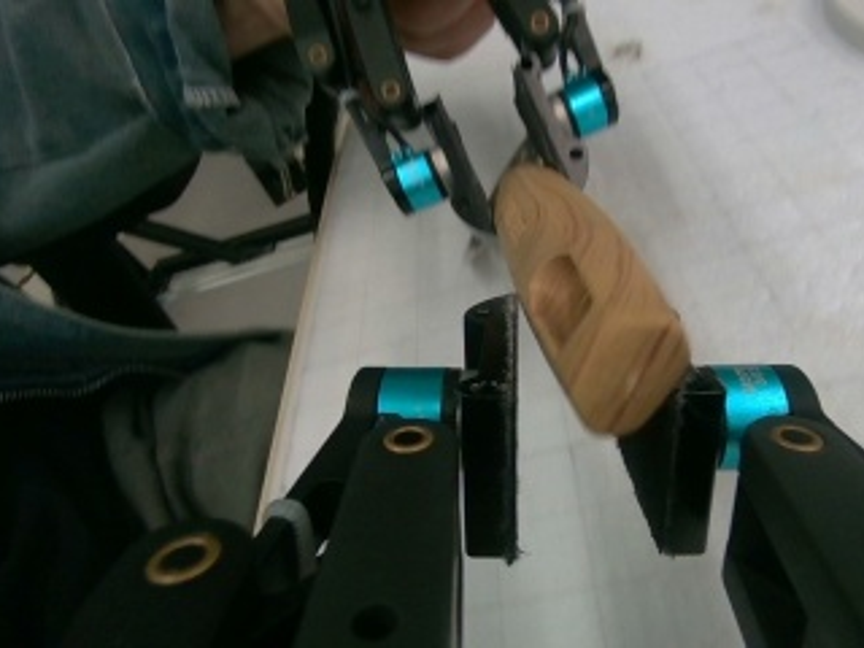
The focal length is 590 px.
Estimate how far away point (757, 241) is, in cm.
19.8
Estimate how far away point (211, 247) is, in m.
1.45
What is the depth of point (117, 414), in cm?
33.0
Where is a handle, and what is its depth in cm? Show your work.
Location: (603, 317)
Endpoints: (531, 323), (642, 262)
Size in the image = √((642 - 531)² + (323 - 262)²) = 127 px
Real size ≈ 1.9 cm
Depth = focal length · real size / size in the image = 590 · 1.9 / 127 = 8.8 cm
